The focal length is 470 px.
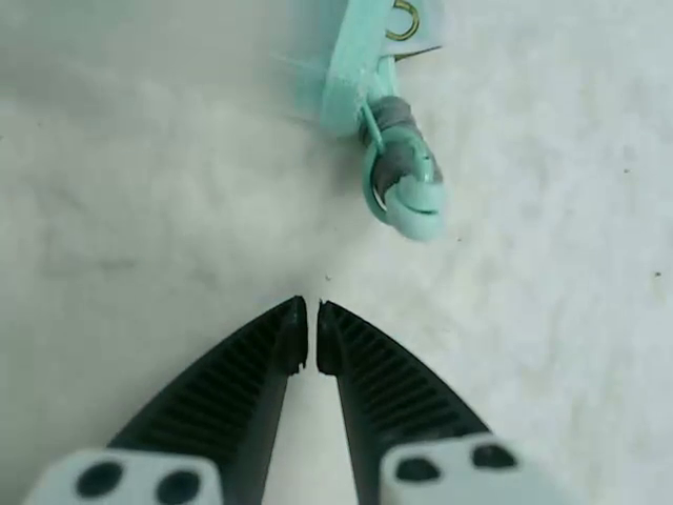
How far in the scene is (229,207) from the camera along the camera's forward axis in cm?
15.5

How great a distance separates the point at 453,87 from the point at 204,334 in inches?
4.55

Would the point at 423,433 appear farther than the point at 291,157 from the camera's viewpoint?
No

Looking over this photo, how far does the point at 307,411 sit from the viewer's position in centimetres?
15.2

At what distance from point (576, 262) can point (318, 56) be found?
0.12 m

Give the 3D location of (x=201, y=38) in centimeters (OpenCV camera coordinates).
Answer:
(-4.8, -7.1, 15.7)

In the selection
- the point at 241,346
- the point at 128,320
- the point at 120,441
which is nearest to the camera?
the point at 120,441

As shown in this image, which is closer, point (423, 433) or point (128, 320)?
point (423, 433)

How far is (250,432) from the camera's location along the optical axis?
0.09 m

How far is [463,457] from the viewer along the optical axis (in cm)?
7.7

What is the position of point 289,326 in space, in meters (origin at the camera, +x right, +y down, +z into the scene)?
(-0.015, 0.019, 0.123)

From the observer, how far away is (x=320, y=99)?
16.1cm

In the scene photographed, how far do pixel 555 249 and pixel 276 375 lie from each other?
4.40 inches

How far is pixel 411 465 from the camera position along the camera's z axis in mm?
77

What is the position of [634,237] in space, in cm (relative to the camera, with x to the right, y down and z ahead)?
(10.4, -0.6, 17.2)

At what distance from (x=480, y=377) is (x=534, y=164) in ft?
0.26

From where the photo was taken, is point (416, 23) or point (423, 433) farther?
point (416, 23)

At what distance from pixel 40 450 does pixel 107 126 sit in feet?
0.34

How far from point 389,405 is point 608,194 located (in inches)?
4.90

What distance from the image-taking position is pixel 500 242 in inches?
6.61

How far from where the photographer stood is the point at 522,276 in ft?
0.55

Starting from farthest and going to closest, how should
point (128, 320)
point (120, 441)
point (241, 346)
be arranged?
point (128, 320), point (241, 346), point (120, 441)

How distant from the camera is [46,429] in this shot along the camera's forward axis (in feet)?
0.47
